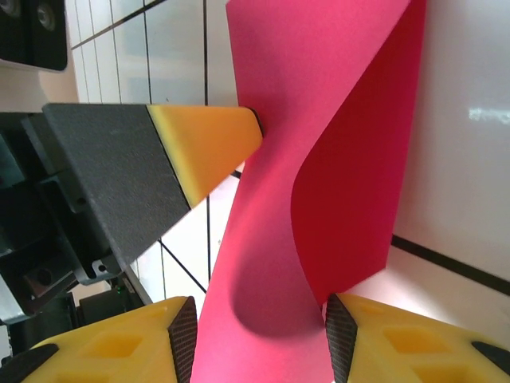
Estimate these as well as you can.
Straight-line range from the fingertips to the red paper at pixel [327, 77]: 7.9 centimetres.
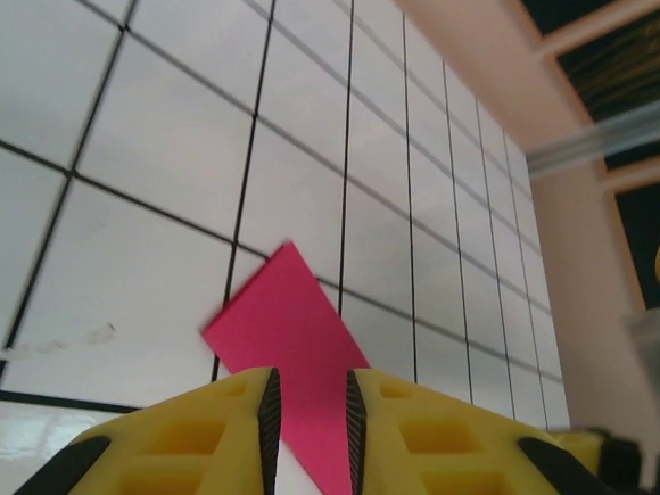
Straight-line range from the fingertips to the pink paper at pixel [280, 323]: 19.3 centimetres.
